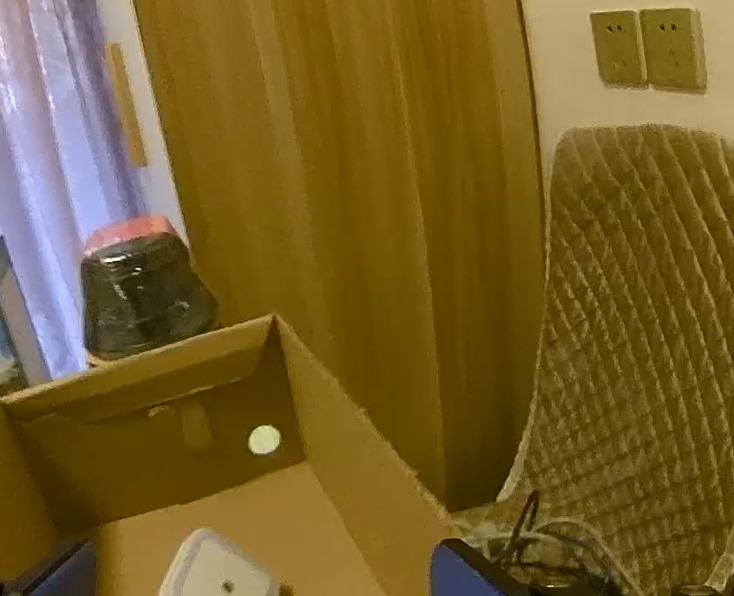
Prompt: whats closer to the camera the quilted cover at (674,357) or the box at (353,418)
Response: box

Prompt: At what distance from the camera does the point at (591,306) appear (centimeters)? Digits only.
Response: 76.5

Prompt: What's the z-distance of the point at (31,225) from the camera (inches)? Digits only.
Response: 53.6

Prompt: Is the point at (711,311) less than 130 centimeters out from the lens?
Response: yep

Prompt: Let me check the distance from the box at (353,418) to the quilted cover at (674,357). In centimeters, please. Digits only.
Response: 46.3

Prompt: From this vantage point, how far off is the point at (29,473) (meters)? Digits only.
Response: 0.401

